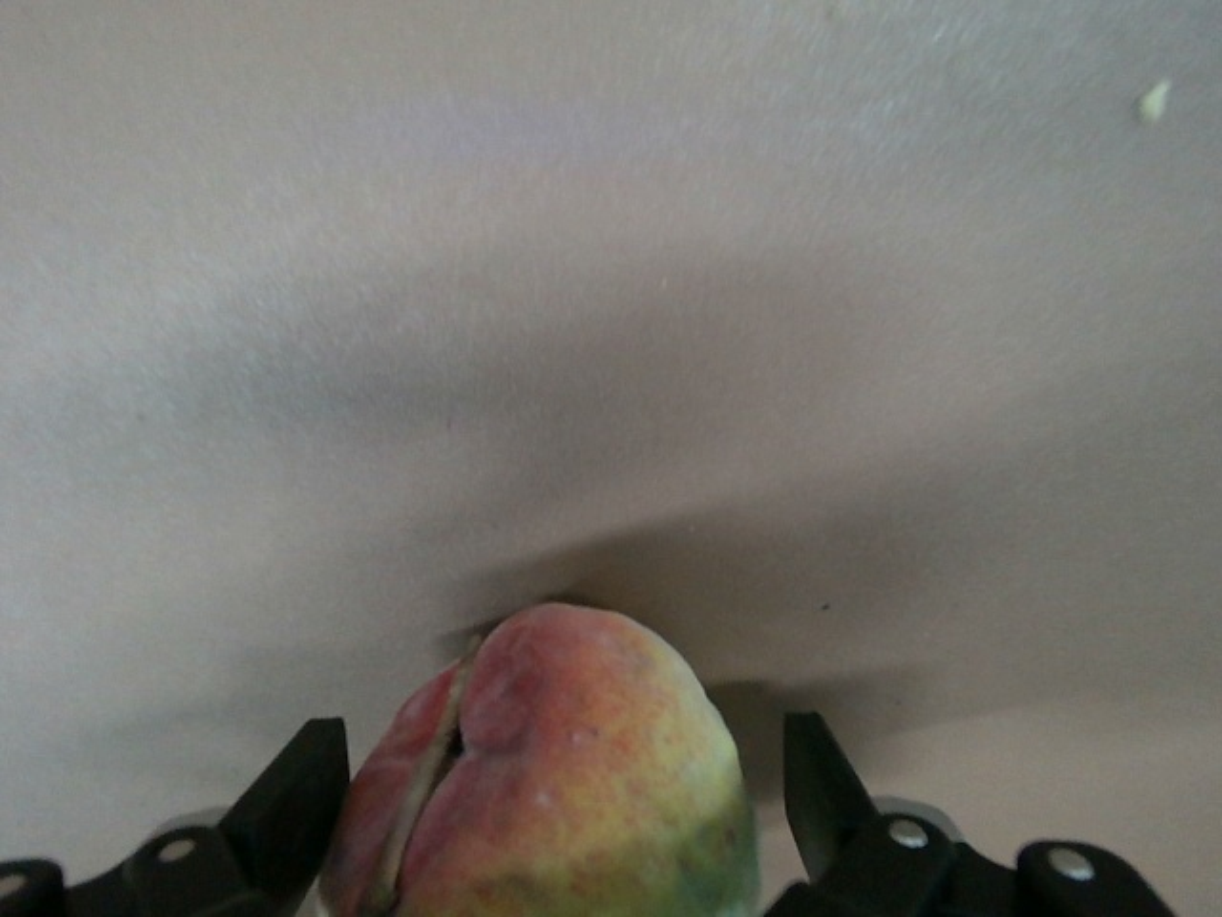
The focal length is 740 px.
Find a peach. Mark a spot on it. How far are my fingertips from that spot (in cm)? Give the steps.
Where the fingertips would meet: at (567, 730), depth ~ 16.4 cm
Peach: at (579, 791), depth ~ 11.0 cm
Ahead = object depth - fingertip depth = 11.0 - 16.4 = -5.4 cm
Right of the fingertips ~ 0.5 cm
Down from the fingertips ~ -1.0 cm
Total distance = sqrt(ahead**2 + right**2 + down**2) = sqrt((-5.4)**2 + 0.5**2 + (-1.0)**2) = 5.5 cm
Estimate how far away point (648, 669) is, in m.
0.13
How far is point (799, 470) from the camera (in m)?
0.14
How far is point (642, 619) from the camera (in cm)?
15.3
